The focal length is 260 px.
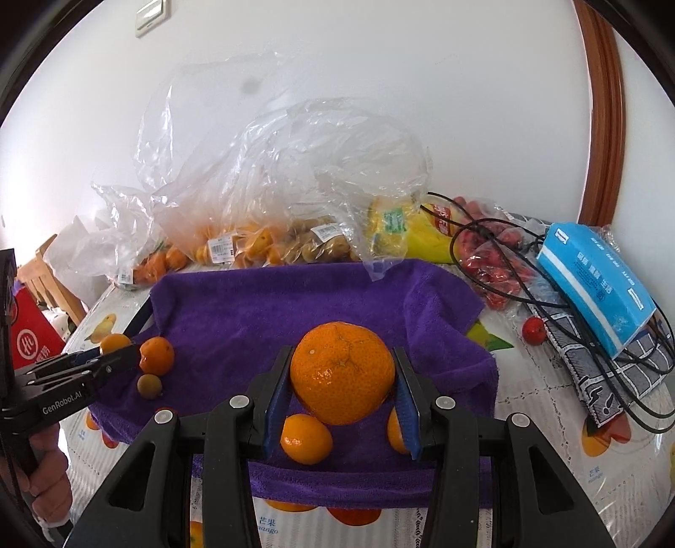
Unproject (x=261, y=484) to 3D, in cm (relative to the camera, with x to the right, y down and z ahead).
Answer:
(-4.8, 11.8, 11.7)

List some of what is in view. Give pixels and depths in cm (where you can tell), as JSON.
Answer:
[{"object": "larger orange", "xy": [342, 371], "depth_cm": 8.8}, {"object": "loose red fruit", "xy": [533, 331], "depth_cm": 19.2}, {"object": "blue tissue pack", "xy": [599, 286]}]

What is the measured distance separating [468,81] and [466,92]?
1.9cm

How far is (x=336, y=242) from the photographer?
0.31m

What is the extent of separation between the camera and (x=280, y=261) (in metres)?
0.33

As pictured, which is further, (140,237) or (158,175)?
(140,237)

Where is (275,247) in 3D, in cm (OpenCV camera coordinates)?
(-8.9, -5.3, 33.4)

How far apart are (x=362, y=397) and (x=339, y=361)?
1.5cm

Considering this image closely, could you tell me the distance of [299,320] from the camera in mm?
255

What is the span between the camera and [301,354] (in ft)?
0.32

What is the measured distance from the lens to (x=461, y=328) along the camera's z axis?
0.704 feet

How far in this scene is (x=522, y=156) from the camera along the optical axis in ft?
1.03

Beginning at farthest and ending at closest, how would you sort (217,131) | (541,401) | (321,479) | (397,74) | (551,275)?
(217,131)
(397,74)
(551,275)
(541,401)
(321,479)

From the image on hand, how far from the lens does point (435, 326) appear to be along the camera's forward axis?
187mm

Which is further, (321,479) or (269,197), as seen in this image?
(269,197)

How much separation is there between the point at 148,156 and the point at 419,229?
0.989 feet

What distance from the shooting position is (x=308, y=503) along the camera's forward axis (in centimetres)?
12.1

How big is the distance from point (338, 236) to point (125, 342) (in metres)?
0.26
